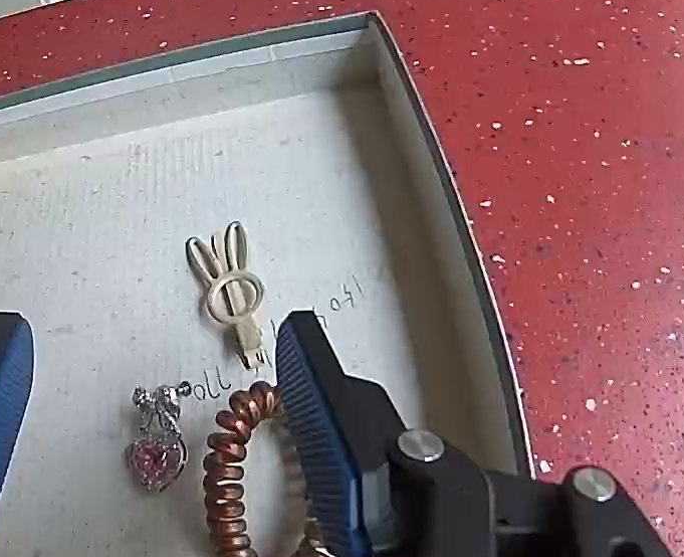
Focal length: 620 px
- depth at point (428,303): 19.9 cm
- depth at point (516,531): 8.0 cm
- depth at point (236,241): 21.4 cm
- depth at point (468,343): 18.2 cm
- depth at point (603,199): 21.8 cm
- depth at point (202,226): 22.0 cm
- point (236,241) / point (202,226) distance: 1.6 cm
